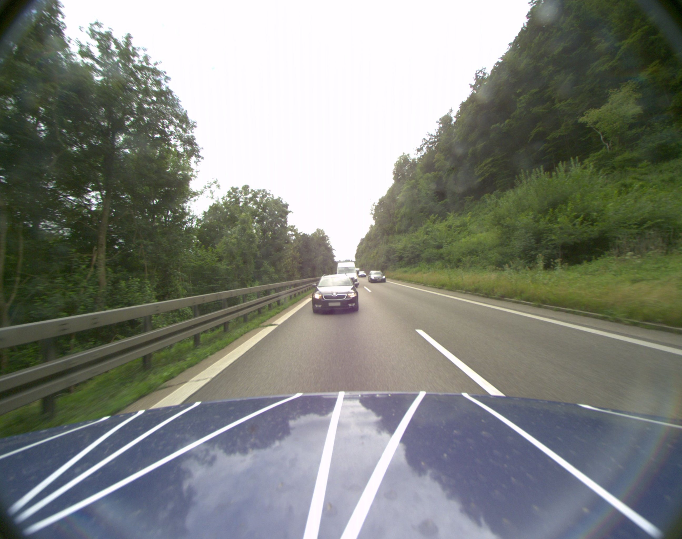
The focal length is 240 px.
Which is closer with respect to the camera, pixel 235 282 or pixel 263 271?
pixel 235 282

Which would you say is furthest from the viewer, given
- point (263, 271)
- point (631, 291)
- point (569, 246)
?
point (263, 271)

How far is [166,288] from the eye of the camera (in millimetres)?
12468

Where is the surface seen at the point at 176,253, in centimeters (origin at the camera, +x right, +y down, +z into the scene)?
(-752, -87, 1084)

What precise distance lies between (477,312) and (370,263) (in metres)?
64.9

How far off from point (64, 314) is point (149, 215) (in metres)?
5.40

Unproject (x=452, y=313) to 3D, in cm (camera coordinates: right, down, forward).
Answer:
(406, 153, 884)

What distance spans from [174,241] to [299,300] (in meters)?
7.47

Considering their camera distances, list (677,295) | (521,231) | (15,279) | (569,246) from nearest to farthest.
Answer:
(677,295) → (15,279) → (569,246) → (521,231)

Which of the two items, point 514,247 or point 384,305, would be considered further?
point 514,247

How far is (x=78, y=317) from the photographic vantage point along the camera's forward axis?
6174 mm

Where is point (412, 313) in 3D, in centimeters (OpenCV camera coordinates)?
(269, 159, 922)

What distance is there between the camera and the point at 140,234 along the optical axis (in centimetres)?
944

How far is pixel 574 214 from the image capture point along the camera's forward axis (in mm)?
15262

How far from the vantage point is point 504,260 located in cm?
1841

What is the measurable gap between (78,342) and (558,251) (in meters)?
20.1

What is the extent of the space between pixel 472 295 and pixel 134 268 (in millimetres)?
17617

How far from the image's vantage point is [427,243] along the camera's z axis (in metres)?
34.6

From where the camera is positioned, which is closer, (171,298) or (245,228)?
(171,298)

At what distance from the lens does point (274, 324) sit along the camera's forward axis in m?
8.15

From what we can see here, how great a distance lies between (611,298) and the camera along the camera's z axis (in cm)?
675

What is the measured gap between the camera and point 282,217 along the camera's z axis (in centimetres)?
3126

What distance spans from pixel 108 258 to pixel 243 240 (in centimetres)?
1076
